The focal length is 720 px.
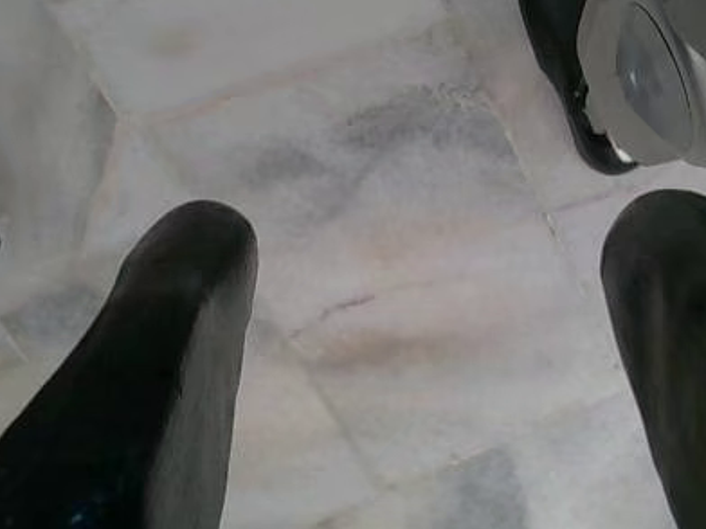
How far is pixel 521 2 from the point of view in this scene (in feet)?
1.84

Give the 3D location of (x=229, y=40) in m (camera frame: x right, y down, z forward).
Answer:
(-0.100, -0.181, 0.571)

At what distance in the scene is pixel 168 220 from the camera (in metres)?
0.10

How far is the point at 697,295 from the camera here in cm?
7.7

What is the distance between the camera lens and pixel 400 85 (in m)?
0.60

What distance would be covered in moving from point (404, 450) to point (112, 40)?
1.554ft

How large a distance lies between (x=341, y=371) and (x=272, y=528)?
8.51 inches

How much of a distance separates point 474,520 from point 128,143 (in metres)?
0.51

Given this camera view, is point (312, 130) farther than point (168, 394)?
Yes

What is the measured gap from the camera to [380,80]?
23.44 inches

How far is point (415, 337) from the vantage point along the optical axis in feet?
2.24

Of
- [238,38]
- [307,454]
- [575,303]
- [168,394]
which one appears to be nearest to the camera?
[168,394]

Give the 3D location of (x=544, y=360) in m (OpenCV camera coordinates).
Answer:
(0.182, 0.092, 0.681)

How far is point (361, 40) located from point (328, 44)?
1.03 inches

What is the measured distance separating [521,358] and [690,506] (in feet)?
2.02

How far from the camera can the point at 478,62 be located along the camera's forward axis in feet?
1.92

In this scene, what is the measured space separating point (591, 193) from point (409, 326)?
206mm

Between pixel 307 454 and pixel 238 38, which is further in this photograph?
pixel 307 454

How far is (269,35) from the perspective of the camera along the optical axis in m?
0.57

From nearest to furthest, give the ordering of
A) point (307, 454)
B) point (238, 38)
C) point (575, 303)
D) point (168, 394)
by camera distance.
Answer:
point (168, 394) < point (238, 38) < point (575, 303) < point (307, 454)

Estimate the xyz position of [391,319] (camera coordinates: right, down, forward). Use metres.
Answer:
(0.037, 0.052, 0.678)

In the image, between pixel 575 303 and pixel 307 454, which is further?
pixel 307 454

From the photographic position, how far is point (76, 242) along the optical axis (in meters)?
0.66
